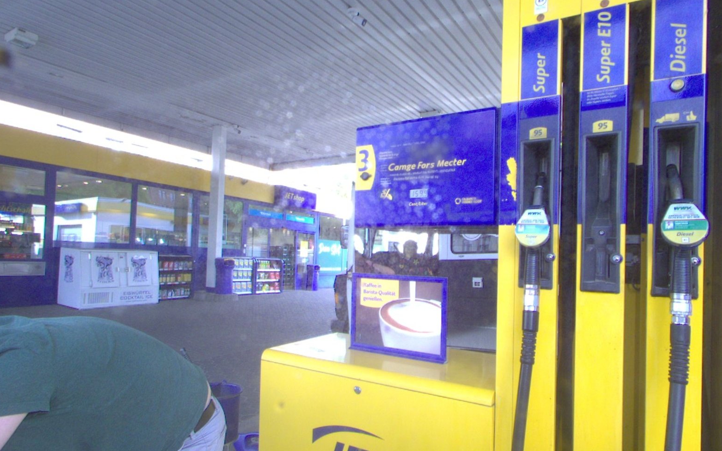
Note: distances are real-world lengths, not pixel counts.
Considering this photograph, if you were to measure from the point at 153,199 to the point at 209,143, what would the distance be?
2.86 metres

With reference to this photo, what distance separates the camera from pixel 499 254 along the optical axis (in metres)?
1.36

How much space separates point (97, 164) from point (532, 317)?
32.1 ft

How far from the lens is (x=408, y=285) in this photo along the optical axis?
5670mm

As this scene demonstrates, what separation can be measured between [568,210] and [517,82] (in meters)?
0.37

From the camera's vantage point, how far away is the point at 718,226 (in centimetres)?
113

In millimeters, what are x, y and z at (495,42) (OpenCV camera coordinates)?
(343, -449, 1194)

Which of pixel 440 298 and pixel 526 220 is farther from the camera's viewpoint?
pixel 440 298

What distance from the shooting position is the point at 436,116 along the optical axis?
1.35 metres

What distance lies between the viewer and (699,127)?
1.08m

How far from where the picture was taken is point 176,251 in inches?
480

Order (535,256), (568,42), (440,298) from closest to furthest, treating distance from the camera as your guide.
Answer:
(535,256) → (568,42) → (440,298)

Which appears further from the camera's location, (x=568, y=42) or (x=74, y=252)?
(x=74, y=252)

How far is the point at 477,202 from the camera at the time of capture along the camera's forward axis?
4.81 ft

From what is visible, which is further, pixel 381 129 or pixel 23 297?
pixel 23 297

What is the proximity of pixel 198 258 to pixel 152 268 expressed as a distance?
2258mm

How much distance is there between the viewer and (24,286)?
911cm

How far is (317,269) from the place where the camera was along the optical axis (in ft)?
55.9

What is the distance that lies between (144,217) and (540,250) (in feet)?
56.7

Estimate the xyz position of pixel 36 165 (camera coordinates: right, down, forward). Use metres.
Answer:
(-6.76, -1.19, 9.33)

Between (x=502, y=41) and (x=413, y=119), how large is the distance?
32cm

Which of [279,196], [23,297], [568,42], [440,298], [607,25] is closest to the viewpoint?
[607,25]

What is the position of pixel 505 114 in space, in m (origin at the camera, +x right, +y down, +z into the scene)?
(0.37, -0.28, 1.21)
